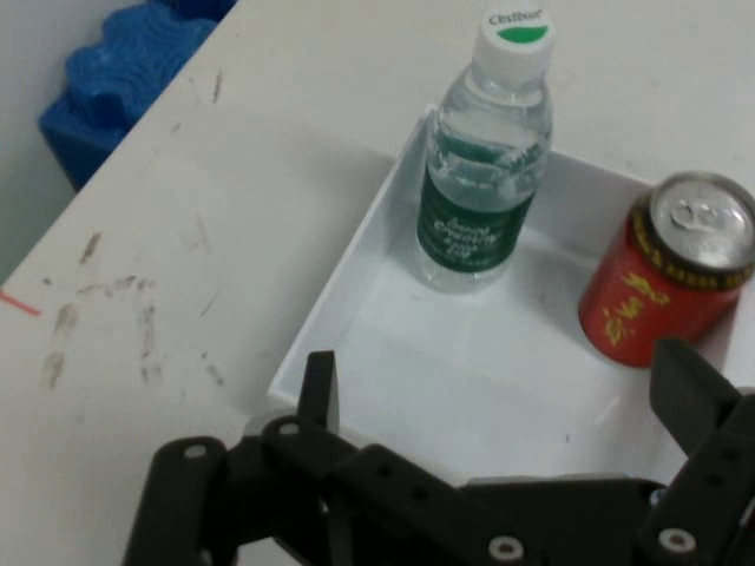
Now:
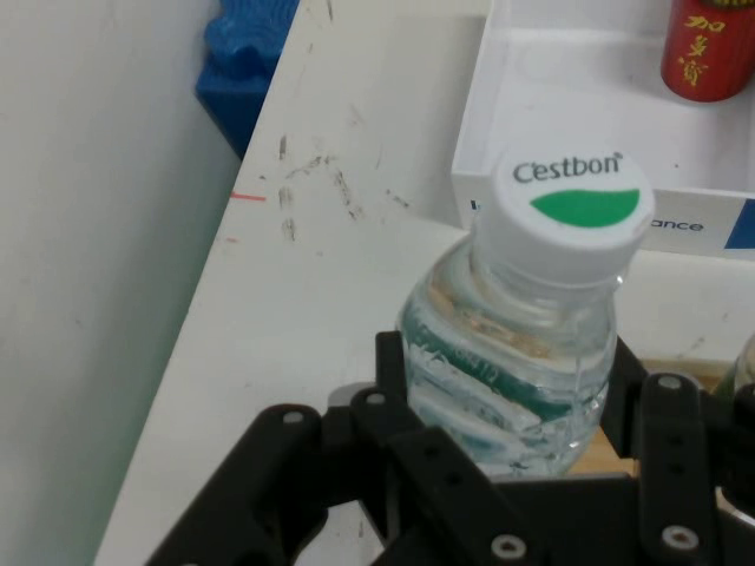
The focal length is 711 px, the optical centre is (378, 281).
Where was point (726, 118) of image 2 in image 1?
[638, 392]
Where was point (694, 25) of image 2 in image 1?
[633, 284]
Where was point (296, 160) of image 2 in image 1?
[101, 272]
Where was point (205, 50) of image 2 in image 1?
[65, 79]
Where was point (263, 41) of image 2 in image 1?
[133, 94]
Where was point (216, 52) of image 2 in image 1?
[74, 88]
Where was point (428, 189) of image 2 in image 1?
[257, 367]
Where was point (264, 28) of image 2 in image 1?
[141, 79]
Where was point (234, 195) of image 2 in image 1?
[2, 294]
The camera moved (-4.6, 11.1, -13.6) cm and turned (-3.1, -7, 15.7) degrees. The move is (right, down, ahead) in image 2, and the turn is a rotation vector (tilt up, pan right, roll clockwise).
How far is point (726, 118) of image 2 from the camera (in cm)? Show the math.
Same point in image 1: (638, 392)
Lens distortion: small
Corrected for the turn = (638, 392) rotated by (3.1, 7, -15.7) degrees = (756, 268)
Shift in y = 268 - 118 = 150 px
Pixels from centre = 268 - 281 = -13 px
Depth = (focal length × move down - pixels from centre × move ahead) / shift = (711 × 11.1 - (-13) × (-13.6)) / 150 = (7892.1 - 176.8) / 150 = 7715.3 / 150 = 51.4 cm
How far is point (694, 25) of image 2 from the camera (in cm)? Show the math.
Same point in image 1: (633, 284)
Lens distortion: small
Corrected for the turn = (633, 284) rotated by (3.1, 7, -15.7) degrees = (721, 160)
Shift in y = 160 - 25 = 135 px
Pixels from centre = 160 - 281 = -121 px
Depth = (focal length × move down - pixels from centre × move ahead) / shift = (711 × 11.1 - (-121) × (-13.6)) / 135 = (7892.1 - 1645.6) / 135 = 6246.5 / 135 = 46.3 cm
